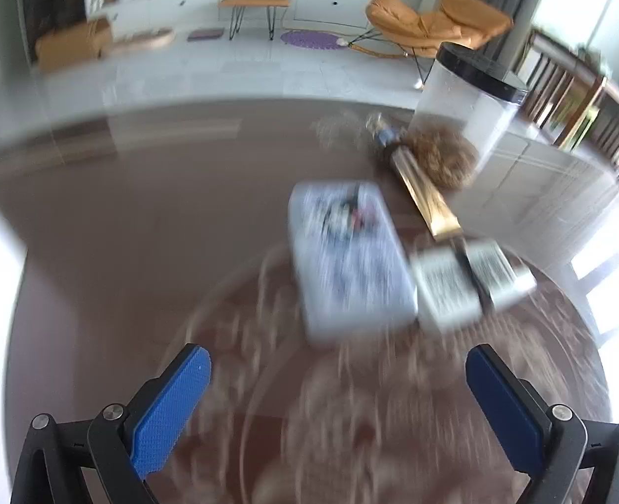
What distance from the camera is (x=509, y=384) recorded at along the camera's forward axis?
71mm

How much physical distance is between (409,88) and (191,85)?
4.096ft

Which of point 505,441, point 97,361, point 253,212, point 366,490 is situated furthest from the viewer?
point 253,212

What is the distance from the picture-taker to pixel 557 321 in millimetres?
192

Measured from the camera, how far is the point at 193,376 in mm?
98

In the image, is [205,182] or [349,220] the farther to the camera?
[205,182]

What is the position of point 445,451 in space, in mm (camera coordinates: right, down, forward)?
(76, 116, 136)

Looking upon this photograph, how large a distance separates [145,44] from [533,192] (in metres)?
2.515

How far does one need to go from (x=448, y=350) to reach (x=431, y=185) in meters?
0.139

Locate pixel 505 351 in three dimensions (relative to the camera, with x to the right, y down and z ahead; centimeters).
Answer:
(13.7, 7.1, 17.5)

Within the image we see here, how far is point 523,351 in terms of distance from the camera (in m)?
0.175

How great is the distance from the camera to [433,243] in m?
0.221

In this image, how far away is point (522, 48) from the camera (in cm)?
143.7

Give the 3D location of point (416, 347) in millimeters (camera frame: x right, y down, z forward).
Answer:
(65, 59, 173)

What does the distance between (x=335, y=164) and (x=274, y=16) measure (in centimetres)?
240.6

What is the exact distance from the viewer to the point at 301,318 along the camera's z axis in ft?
0.579

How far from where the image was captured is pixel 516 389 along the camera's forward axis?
0.068 meters

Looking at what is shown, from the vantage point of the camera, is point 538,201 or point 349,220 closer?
point 349,220

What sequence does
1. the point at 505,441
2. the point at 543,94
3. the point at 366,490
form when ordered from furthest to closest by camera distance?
the point at 543,94, the point at 366,490, the point at 505,441

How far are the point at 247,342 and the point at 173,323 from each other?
0.047 metres

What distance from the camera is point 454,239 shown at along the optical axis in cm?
22.7

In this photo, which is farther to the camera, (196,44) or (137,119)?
(196,44)

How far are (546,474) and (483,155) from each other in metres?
0.271
